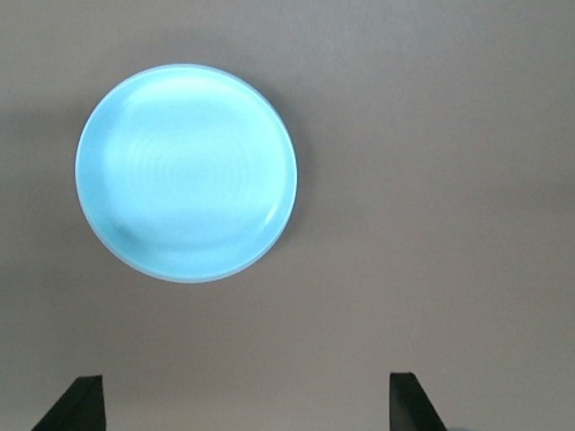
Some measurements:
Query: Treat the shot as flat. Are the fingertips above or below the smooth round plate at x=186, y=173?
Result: below
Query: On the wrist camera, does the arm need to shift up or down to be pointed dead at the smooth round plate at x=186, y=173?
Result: up
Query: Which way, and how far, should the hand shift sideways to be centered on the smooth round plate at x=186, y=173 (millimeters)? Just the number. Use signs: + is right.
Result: -68
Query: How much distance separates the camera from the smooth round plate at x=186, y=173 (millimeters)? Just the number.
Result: 425
